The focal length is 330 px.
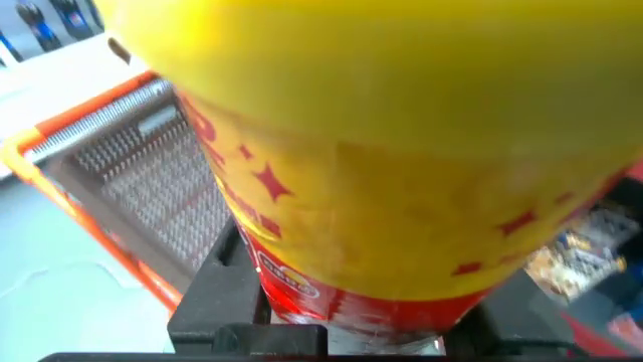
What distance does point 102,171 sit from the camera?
565mm

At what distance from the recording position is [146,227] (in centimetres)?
54.5

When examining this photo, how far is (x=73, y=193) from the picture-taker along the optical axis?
510 mm

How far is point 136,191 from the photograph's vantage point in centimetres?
57.4

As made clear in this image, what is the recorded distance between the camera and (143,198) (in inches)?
22.49

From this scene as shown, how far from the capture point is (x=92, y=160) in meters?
0.555

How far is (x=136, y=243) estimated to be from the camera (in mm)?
519

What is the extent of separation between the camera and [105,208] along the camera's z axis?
1.738ft

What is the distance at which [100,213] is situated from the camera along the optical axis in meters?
0.518
